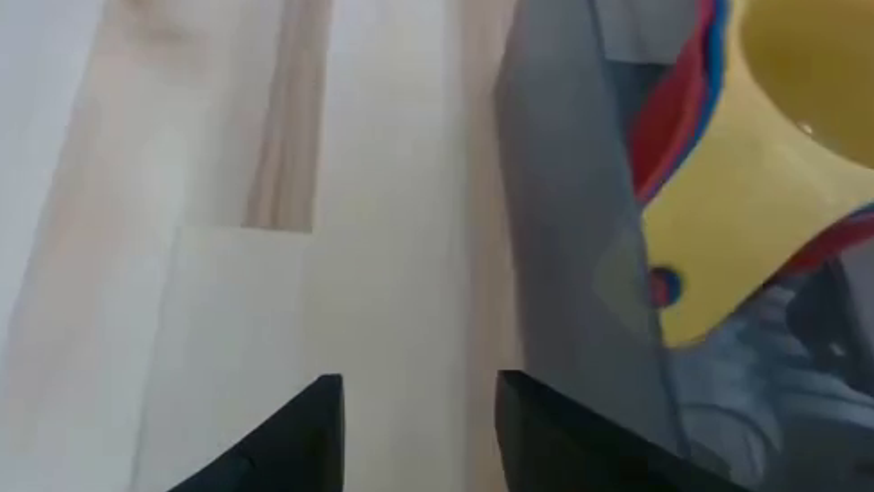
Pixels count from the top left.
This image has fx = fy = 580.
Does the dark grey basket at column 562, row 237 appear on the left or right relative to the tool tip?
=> Right.
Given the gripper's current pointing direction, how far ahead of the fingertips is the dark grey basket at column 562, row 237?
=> 6.6 cm.
